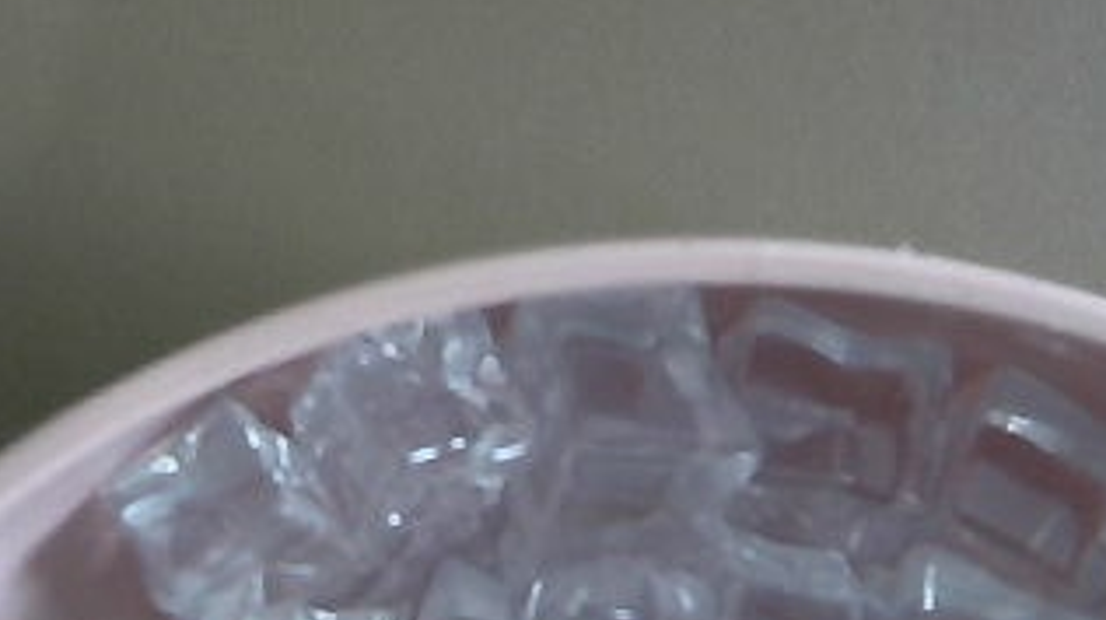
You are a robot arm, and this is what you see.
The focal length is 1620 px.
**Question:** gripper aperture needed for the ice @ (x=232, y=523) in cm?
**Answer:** 2.2 centimetres

